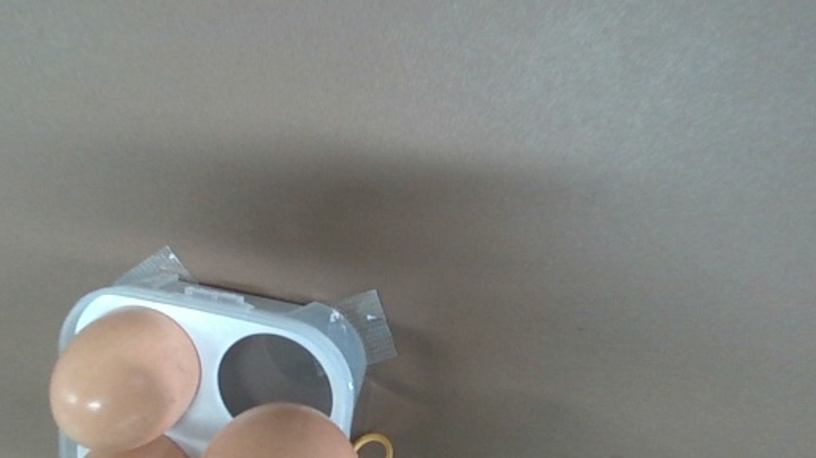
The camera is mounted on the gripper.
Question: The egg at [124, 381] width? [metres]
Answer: ~0.045m

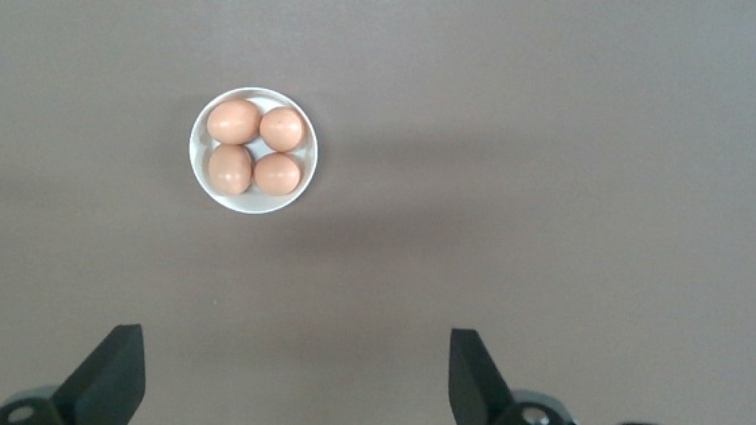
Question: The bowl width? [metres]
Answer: ~0.120m

